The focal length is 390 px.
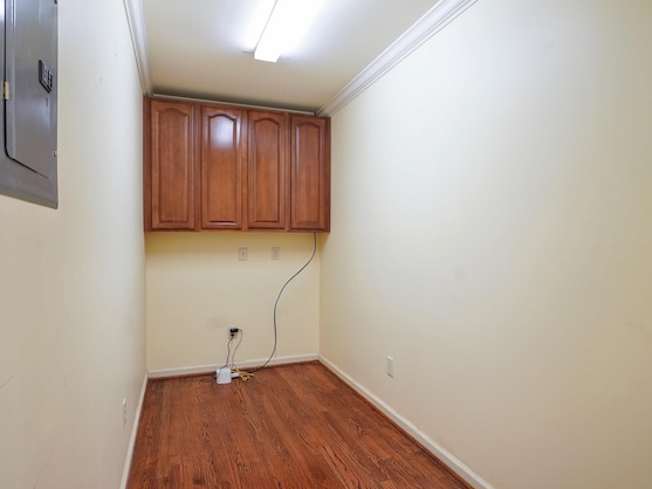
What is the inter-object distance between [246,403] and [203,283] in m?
1.14

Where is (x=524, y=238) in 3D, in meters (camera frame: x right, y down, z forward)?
(0.82, -0.03, 1.59)

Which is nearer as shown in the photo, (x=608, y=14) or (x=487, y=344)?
(x=608, y=14)

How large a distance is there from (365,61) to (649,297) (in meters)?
2.16

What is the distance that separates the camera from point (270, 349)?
3730 mm

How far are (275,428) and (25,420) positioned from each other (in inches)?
79.7

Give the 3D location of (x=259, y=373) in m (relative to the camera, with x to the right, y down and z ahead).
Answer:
(-0.59, 1.14, 3.51)

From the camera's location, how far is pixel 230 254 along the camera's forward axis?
3.58 meters

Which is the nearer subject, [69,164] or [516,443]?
[69,164]

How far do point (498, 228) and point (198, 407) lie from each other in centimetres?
233

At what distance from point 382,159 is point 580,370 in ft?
5.72

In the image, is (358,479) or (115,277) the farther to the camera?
(358,479)

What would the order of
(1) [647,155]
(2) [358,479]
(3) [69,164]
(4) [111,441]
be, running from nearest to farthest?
(3) [69,164]
(1) [647,155]
(4) [111,441]
(2) [358,479]

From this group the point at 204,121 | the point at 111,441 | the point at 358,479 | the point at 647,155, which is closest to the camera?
the point at 647,155

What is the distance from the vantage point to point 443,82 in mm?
2055

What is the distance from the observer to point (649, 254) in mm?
1160

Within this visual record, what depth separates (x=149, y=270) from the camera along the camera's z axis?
3363mm

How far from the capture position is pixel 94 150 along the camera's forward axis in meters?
1.27

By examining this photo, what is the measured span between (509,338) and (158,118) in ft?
9.56

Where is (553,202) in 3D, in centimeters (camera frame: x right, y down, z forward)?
(87, -16, 147)

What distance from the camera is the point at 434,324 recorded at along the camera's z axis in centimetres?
214

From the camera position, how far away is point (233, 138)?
335cm

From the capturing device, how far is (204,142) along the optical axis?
3267 millimetres
